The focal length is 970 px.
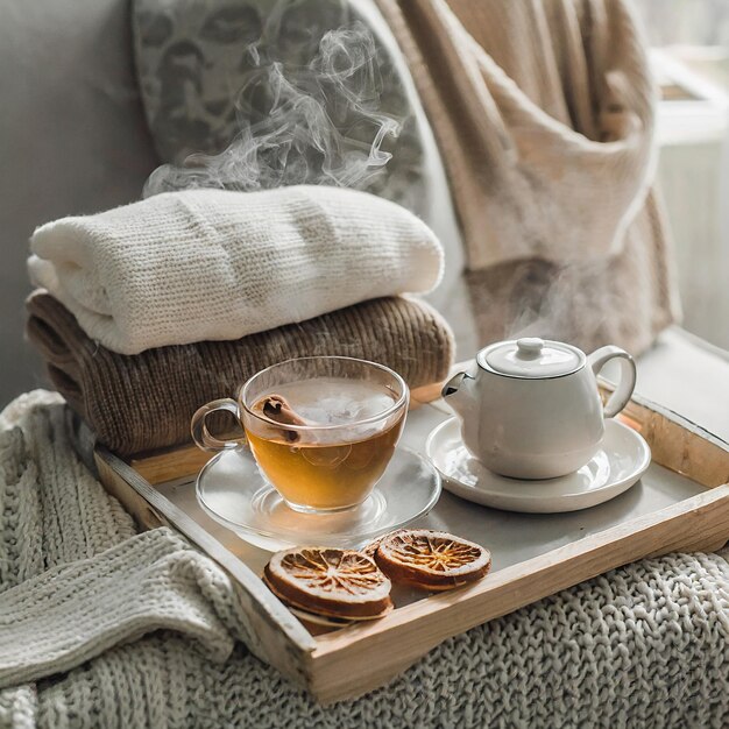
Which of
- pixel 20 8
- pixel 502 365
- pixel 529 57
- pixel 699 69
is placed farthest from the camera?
pixel 699 69

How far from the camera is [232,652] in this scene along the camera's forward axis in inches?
24.7

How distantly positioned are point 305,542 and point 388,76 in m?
0.69

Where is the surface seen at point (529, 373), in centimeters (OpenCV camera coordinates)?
(13, 1, 75)

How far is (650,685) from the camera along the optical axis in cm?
67

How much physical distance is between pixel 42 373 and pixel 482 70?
698 mm

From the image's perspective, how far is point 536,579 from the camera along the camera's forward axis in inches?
25.5

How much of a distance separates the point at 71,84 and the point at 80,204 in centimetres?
14

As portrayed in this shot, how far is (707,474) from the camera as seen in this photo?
0.80 m

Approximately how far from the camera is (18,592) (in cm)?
68

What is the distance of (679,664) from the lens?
0.67 metres

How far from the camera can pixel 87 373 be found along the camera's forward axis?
0.80 meters

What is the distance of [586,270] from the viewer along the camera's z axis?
1380 mm

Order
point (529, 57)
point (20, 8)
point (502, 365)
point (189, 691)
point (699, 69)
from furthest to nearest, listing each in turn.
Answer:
point (699, 69), point (529, 57), point (20, 8), point (502, 365), point (189, 691)

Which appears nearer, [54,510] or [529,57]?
[54,510]

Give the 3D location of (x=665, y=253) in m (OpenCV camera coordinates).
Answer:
(0.46, -0.17, 1.47)

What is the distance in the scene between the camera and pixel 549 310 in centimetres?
136

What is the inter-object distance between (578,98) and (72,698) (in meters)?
1.15

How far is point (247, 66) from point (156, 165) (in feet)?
0.53

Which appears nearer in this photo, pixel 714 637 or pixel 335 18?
pixel 714 637

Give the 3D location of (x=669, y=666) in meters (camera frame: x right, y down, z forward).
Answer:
(0.21, 0.21, 0.67)

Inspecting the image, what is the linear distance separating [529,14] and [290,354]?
771 millimetres

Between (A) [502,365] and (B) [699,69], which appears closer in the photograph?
(A) [502,365]
